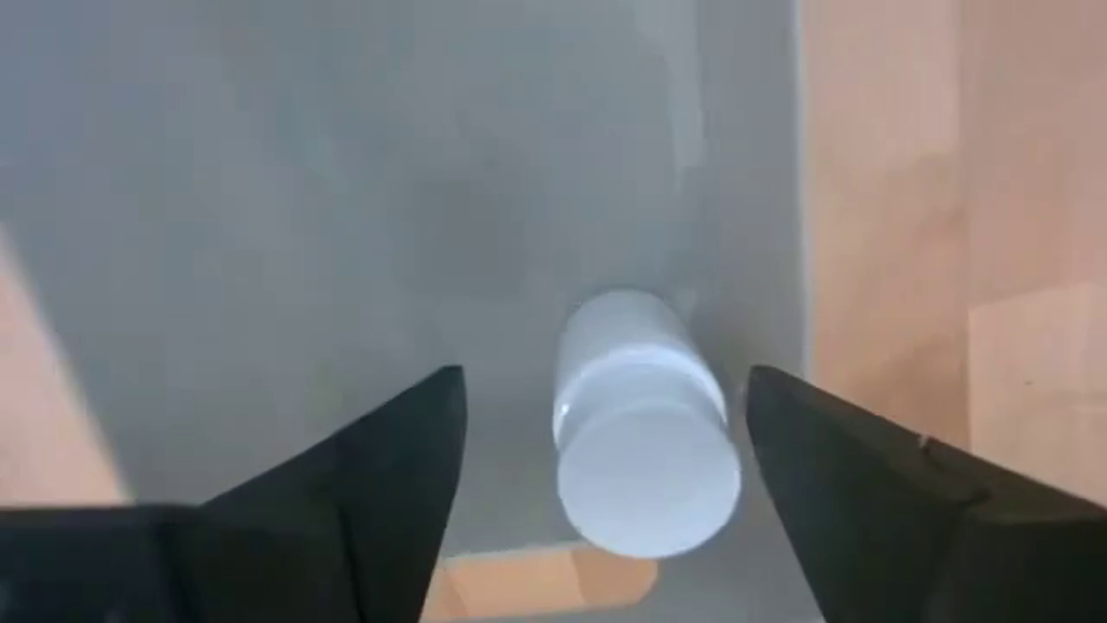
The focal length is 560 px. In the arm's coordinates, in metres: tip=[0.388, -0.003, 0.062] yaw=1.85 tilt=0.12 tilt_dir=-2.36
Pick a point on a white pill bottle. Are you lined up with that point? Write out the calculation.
White pill bottle: at (644, 430)
Spot straight below the gripper: (606, 383)
Gap right in the picture ≈ 0.008 m
Gap up in the picture ≈ -0.006 m
Picture right, in the arm's axes = (cos(yaw), sin(yaw)) = (cos(1.85), sin(1.85)) = (-0.276, 0.961)
Picture up, in the arm's axes = (-sin(yaw), cos(yaw)) = (-0.961, -0.276)
Move = gap right × picture right + gap up × picture up = 0.008 × (-0.276, 0.961) + (-0.006) × (-0.961, -0.276) = (0.004, 0.009) m
Goal = tip + move = (0.388, -0.003) + (0.004, 0.009) = (0.392, 0.006) m
Length of the move = √(0.004² + 0.009²) = 0.010 m
Lined up (within 0.02 m)? 0.010 < 0.02, so yes
